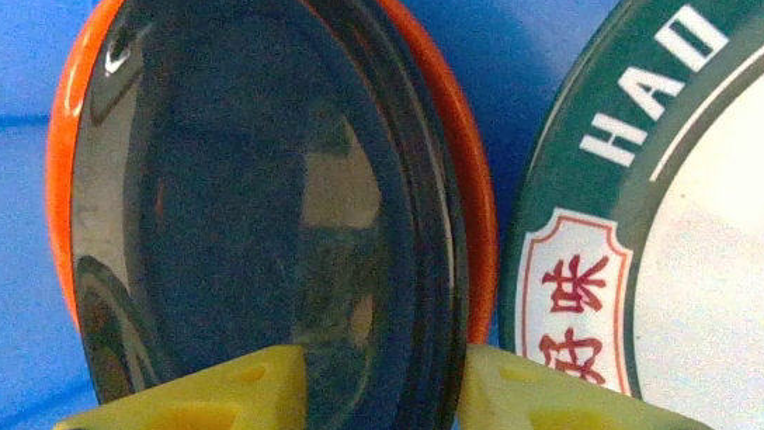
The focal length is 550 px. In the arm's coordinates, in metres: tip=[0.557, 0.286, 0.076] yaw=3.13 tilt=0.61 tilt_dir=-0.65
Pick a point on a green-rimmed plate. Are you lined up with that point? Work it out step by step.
Green-rimmed plate: at (687, 260)
Spot straight below the gripper: (400, 357)
Error right in the image ≈ 0.045 m
Error up in the image ≈ 0.017 m
Image right, in the arm's axes = (cos(yaw), sin(yaw)) = (cos(3.13), sin(3.13)) = (-1.000, 0.012)
Image up, in the arm's axes = (-sin(yaw), cos(yaw)) = (-0.012, -1.000)
Move = error right × image right + error up × image up = 0.045 × (-1.000, 0.012) + 0.017 × (-0.012, -1.000) = (-0.045, -0.016) m
Target = tip + move = (0.557, 0.286) + (-0.045, -0.016) = (0.512, 0.270) m
Length of the move = √((-0.045)² + (-0.016)²) = 0.048 m
Lined up (within 0.02 m)? 0.048 ≥ 0.02, so no
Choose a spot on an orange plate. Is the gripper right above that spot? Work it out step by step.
Orange plate: at (472, 162)
Spot straight below the gripper: (400, 357)
Error right in the image ≈ 0.006 m
Error up in the image ≈ 0.034 m
Image right, in the arm's axes = (cos(yaw), sin(yaw)) = (cos(3.13), sin(3.13)) = (-1.000, 0.012)
Image up, in the arm's axes = (-sin(yaw), cos(yaw)) = (-0.012, -1.000)
Move = error right × image right + error up × image up = 0.006 × (-1.000, 0.012) + 0.034 × (-0.012, -1.000) = (-0.006, -0.034) m
Target = tip + move = (0.557, 0.286) + (-0.006, -0.034) = (0.551, 0.252) m
Length of the move = √((-0.006)² + (-0.034)²) = 0.035 m
Lined up (within 0.02 m)? 0.035 ≥ 0.02, so no
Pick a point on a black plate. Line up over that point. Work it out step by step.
Black plate: at (236, 191)
Spot straight below the gripper: (400, 357)
Error right in the image ≈ -0.055 m
Error up in the image ≈ 0.023 m
Image right, in the arm's axes = (cos(yaw), sin(yaw)) = (cos(3.13), sin(3.13)) = (-1.000, 0.012)
Image up, in the arm's axes = (-sin(yaw), cos(yaw)) = (-0.012, -1.000)
Move = error right × image right + error up × image up = -0.055 × (-1.000, 0.012) + 0.023 × (-0.012, -1.000) = (0.055, -0.024) m
Target = tip + move = (0.557, 0.286) + (0.055, -0.024) = (0.612, 0.262) m
Length of the move = √(0.055² + (-0.024)²) = 0.060 m
Already lined up (within 0.02 m)? 0.060 ≥ 0.02, so no
